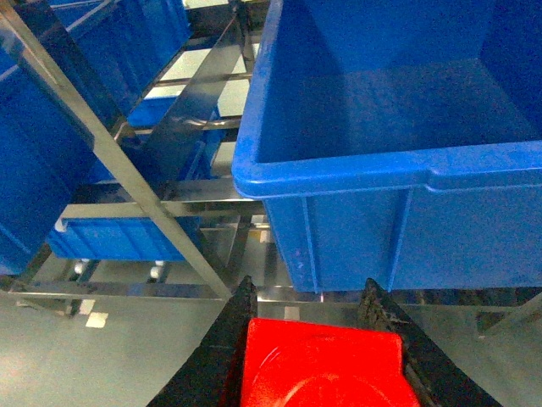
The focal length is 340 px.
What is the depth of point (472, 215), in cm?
21.9
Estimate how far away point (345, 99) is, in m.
0.571
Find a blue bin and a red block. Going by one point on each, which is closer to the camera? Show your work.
Blue bin: pixel (426, 114), depth: about 51.7 cm
Red block: pixel (300, 364), depth: about 6.5 cm
Compare the depths: 6.5 < 51.7
Closer: red block
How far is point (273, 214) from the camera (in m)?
0.243
